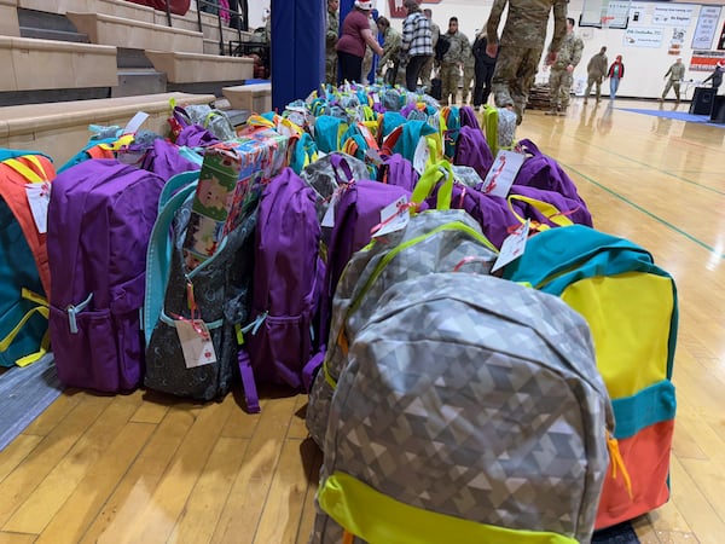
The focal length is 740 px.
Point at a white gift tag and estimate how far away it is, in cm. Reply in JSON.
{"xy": [512, 247], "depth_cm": 113.8}
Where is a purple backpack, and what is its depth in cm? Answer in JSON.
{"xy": [283, 287], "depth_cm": 141.5}
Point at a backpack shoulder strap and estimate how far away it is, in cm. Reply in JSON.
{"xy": [162, 253], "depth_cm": 142.1}
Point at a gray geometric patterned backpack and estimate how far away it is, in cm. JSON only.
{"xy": [382, 272], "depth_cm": 113.0}
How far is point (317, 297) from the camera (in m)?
1.464
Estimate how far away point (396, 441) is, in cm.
92.3
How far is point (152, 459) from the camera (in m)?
1.302
